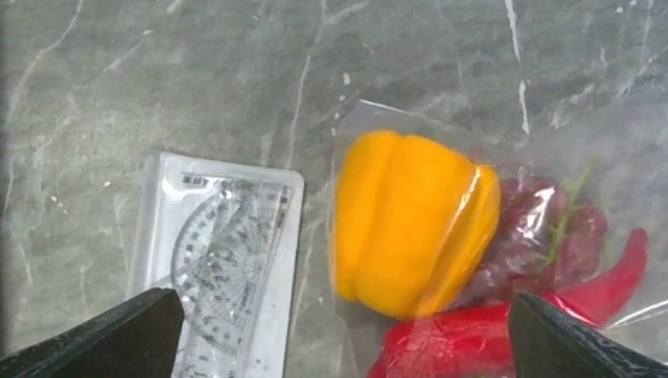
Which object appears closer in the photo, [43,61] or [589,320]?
[589,320]

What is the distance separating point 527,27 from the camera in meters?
0.356

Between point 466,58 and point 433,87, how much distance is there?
26mm

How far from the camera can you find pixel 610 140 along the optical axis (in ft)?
1.140

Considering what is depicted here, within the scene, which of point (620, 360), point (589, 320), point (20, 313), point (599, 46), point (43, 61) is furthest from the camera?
point (599, 46)

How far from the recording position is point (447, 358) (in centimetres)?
25.7

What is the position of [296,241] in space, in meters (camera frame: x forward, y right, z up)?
(0.319, -0.019, -0.028)

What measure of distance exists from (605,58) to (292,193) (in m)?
0.201

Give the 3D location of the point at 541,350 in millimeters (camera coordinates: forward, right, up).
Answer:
(118, 42, -32)

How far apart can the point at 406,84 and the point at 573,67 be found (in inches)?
3.98

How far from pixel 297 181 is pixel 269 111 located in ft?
0.137

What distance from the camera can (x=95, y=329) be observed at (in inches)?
4.47

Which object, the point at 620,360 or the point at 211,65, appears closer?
the point at 620,360

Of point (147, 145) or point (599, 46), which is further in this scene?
point (599, 46)

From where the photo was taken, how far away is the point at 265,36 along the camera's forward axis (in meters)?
0.341

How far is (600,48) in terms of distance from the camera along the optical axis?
35.8cm

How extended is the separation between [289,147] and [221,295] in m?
0.085

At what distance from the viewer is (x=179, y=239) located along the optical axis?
314 mm

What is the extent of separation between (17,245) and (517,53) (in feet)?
0.941

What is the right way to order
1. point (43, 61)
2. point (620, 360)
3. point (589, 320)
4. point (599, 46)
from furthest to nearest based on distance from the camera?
point (599, 46)
point (43, 61)
point (589, 320)
point (620, 360)

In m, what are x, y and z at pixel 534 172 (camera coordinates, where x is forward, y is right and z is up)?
(0.337, 0.112, 0.009)

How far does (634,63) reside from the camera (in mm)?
358

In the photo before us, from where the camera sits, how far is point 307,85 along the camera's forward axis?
338 millimetres
